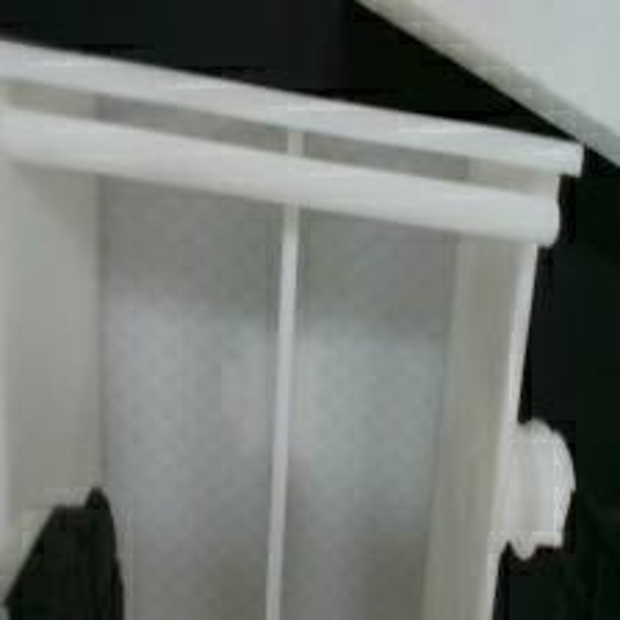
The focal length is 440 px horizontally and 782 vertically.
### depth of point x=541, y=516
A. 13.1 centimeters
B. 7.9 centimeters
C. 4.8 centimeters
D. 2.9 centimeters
A. 13.1 centimeters

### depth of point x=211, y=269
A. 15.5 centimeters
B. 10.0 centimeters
A. 15.5 centimeters

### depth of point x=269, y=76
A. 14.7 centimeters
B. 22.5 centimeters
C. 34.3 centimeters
A. 14.7 centimeters

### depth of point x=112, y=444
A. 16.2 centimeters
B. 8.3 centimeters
A. 16.2 centimeters

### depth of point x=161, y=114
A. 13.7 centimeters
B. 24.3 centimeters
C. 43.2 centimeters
A. 13.7 centimeters

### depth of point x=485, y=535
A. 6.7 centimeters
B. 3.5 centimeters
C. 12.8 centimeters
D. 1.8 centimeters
C. 12.8 centimeters

